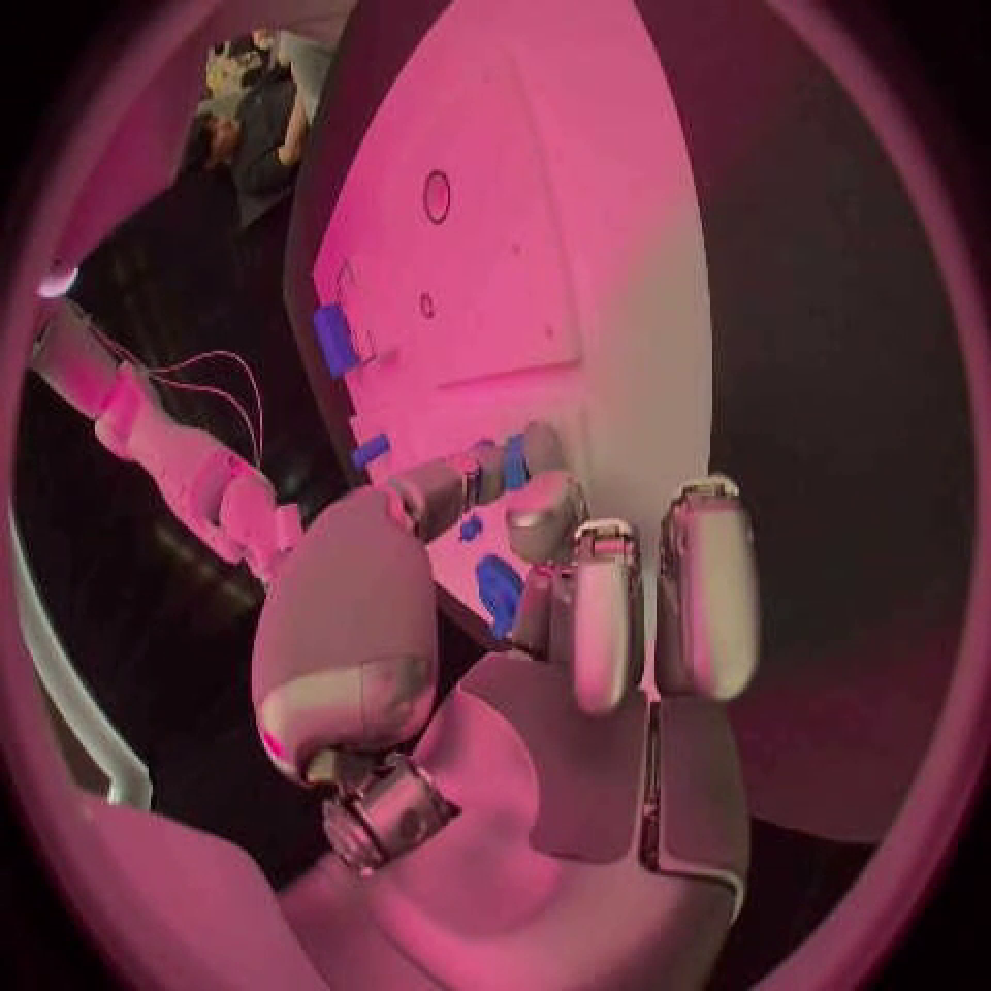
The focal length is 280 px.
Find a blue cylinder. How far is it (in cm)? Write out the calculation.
Location: (335, 337)
Edge pixels: (324, 306), (346, 373)
Apparent size = sqrt((346 - 324)^2 + (373 - 306)^2) = 71 px
Actual size: about 6.4 cm
Depth = focal length * actual size / apparent size = 280 * 6.4 / 71 = 25.2 cm
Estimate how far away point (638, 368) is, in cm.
9.4
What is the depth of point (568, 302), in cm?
9.7
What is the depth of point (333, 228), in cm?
19.7
